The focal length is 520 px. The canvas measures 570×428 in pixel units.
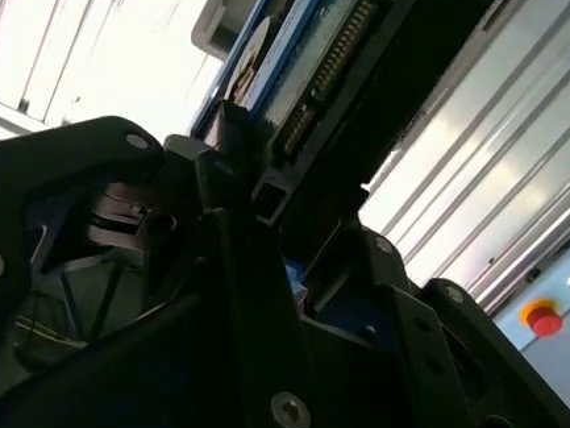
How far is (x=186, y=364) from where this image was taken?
0.241 ft

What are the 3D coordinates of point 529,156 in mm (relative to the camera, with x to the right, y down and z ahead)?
(225, -54, 497)

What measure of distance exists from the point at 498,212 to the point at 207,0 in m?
0.342

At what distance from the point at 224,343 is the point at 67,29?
41.7 centimetres

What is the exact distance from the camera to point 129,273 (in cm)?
153.9

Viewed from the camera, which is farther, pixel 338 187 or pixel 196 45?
pixel 196 45

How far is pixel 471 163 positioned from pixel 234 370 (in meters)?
0.472

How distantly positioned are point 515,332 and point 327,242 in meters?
0.500

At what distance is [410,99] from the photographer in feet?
0.366

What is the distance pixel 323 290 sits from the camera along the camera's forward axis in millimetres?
129

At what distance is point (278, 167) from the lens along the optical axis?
0.397ft

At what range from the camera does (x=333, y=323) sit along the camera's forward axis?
12.1cm

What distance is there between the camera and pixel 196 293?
3.46 inches

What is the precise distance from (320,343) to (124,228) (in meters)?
0.048

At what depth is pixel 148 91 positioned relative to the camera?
44.5cm

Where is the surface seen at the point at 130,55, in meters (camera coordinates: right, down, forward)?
(-0.130, -0.134, 0.428)

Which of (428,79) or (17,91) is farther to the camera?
(17,91)

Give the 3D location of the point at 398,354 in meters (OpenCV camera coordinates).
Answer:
(0.019, 0.024, 0.091)

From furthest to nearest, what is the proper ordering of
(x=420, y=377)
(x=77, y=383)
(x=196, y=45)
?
(x=196, y=45), (x=420, y=377), (x=77, y=383)

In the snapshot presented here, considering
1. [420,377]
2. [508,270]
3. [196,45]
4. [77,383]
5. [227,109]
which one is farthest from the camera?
[508,270]

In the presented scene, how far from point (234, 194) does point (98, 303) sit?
1.530m

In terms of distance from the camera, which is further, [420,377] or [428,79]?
[428,79]

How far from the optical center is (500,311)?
1.837 feet
